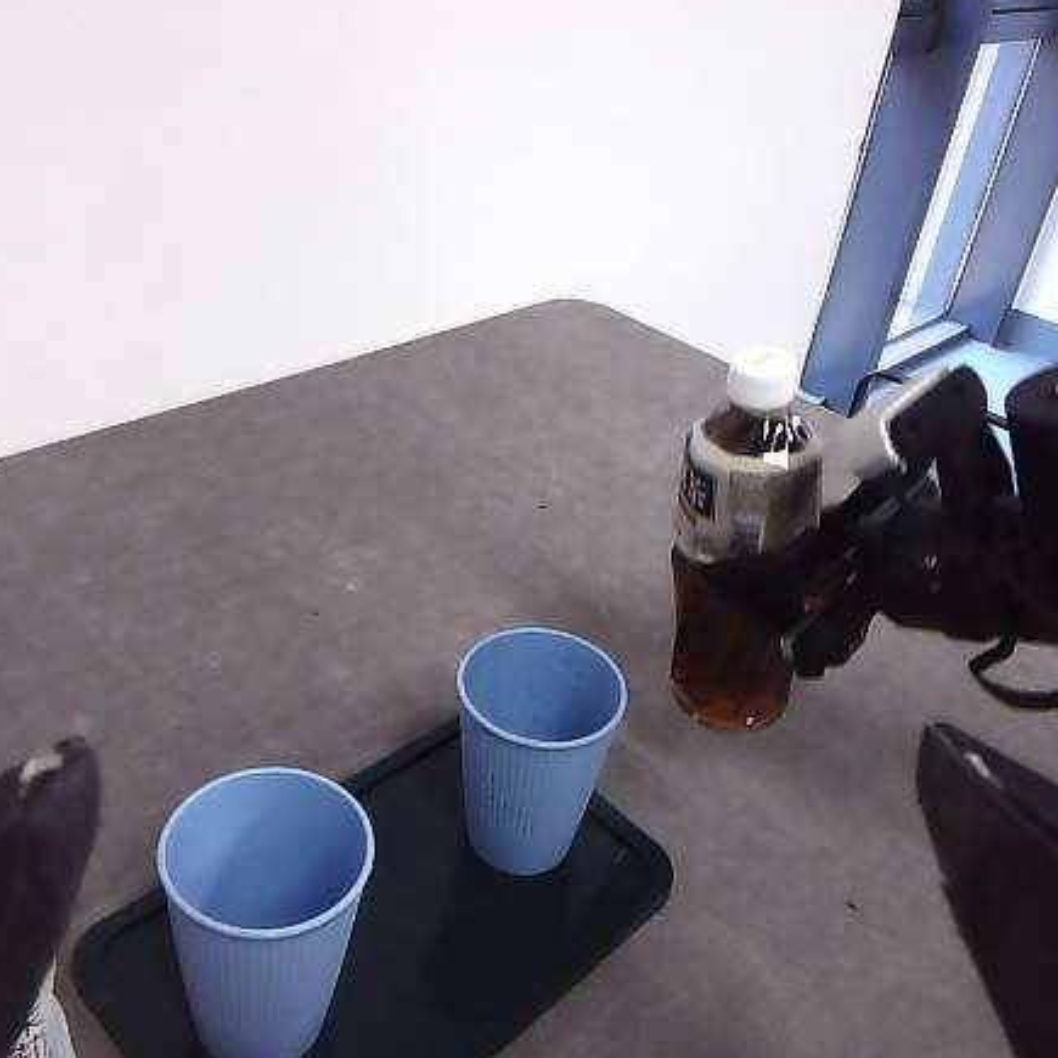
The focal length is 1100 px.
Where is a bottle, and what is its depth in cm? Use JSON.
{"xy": [750, 494], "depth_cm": 53.0}
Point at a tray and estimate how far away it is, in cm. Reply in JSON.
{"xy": [463, 952], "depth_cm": 53.6}
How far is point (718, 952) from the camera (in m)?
0.557
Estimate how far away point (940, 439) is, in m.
0.473
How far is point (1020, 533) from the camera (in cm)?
46.0
